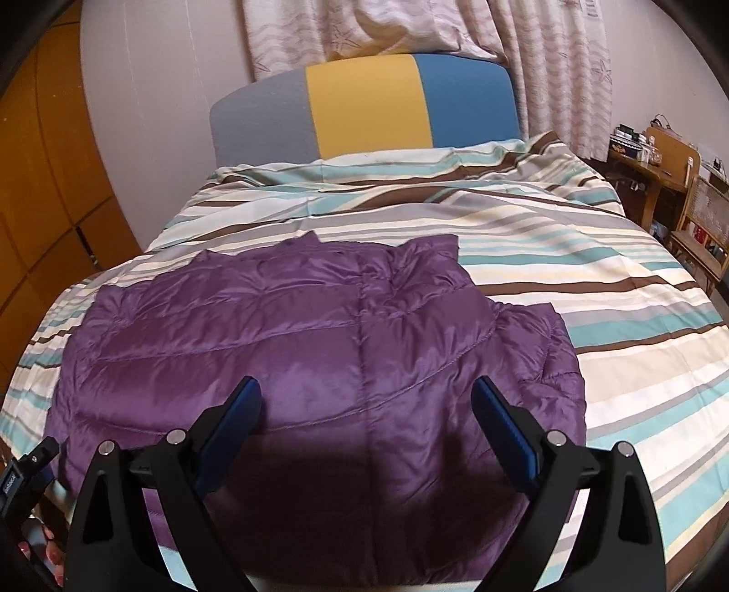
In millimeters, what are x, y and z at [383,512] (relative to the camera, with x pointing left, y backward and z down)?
(-9, -110, 101)

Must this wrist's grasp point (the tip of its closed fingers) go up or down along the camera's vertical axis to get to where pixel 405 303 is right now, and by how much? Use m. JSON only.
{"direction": "up", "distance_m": 0.038}

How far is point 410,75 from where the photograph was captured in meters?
0.740

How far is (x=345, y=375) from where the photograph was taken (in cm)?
15.6

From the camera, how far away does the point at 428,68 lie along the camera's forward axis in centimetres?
72.7

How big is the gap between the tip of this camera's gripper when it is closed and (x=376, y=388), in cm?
2.4

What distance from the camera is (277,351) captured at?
16.8cm

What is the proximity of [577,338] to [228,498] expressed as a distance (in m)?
0.290

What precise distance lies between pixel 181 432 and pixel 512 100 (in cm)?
130.1

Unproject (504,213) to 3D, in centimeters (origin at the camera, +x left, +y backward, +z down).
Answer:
(-19.8, -34.7, -12.9)

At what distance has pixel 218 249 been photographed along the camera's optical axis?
41.8 cm

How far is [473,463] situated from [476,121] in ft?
3.631

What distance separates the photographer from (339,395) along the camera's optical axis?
14.9 cm

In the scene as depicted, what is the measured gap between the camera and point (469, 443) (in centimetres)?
13.0

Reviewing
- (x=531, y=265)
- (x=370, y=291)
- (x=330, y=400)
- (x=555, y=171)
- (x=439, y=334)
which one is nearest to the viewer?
(x=330, y=400)

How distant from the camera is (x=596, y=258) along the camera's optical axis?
0.263 m

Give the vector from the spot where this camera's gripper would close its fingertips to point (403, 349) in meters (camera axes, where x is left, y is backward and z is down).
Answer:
(-0.023, -0.041, -0.009)

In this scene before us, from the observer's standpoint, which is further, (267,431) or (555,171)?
(555,171)

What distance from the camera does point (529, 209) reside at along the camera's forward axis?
34.1cm

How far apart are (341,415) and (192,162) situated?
1539mm

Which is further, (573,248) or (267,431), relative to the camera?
(573,248)

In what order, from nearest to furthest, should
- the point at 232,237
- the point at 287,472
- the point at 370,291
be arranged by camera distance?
the point at 287,472 → the point at 370,291 → the point at 232,237

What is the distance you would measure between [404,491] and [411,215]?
0.367 m

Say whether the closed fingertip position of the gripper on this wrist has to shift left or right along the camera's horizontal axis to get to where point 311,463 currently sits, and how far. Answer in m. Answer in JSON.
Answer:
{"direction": "left", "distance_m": 0.028}

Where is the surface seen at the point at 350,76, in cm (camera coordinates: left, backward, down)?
(4.9, -74.0, -80.1)

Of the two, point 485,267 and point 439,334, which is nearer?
point 439,334

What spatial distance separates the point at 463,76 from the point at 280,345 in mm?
1130
